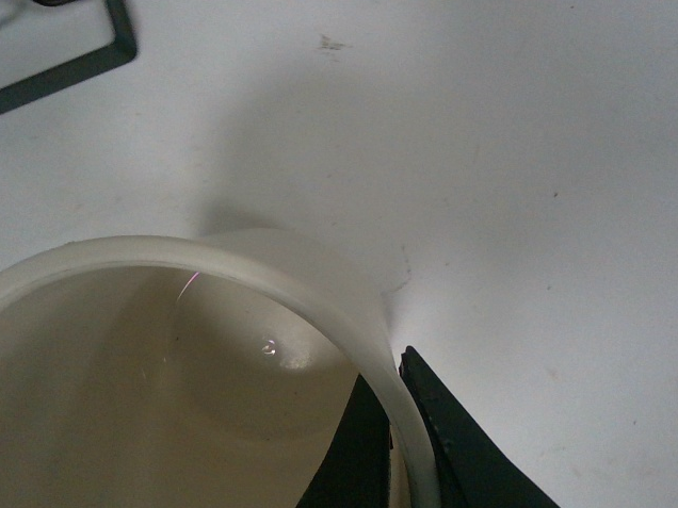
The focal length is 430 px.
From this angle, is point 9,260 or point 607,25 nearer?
point 607,25

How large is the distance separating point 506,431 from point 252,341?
0.337ft

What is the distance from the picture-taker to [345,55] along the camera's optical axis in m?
0.16

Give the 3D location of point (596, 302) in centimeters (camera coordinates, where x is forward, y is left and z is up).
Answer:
(15.3, -9.4, -1.8)

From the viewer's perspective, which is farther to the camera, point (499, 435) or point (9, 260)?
point (9, 260)

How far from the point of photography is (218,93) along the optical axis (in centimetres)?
16.9

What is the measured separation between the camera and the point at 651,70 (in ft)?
0.48

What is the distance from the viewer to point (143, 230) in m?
0.17

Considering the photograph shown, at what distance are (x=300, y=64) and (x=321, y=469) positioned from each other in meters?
0.14

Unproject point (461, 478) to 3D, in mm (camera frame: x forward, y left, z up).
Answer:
(62, -18, -33)

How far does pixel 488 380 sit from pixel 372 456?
4.14 inches

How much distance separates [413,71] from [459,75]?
0.056ft

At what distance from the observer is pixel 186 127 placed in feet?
0.56

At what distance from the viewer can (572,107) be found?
0.496 feet

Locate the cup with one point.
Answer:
[158,350]

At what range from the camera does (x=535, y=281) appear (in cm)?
15.5

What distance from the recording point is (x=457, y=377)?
16.1 centimetres
